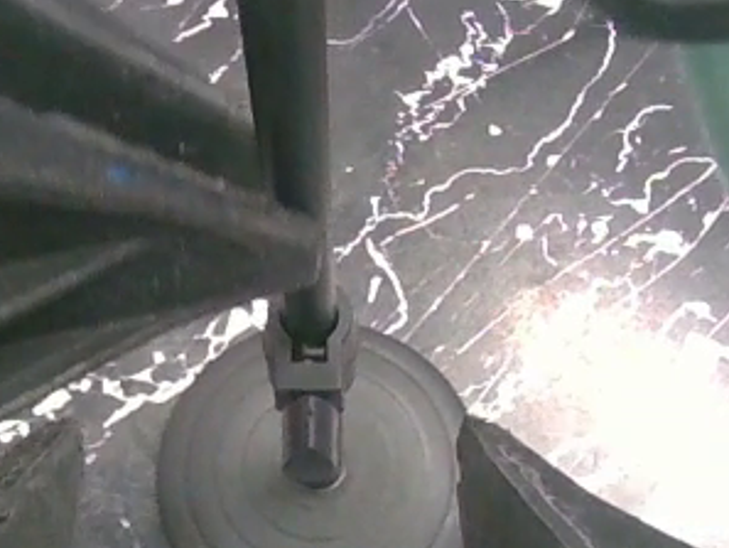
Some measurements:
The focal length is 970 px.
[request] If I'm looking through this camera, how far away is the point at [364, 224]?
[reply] 390 millimeters
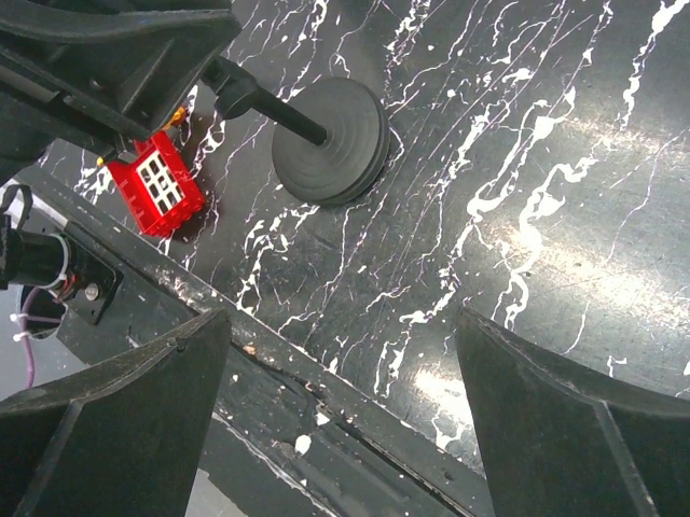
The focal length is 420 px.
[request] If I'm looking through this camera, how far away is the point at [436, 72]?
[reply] 361 millimeters
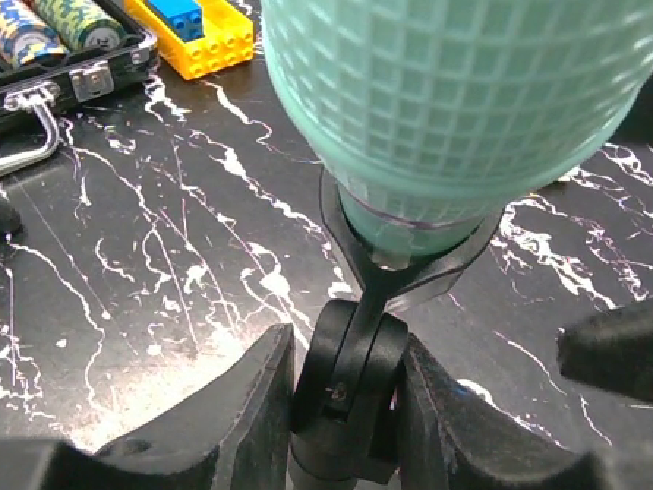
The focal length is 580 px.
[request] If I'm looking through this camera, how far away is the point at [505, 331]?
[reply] 343 millimeters
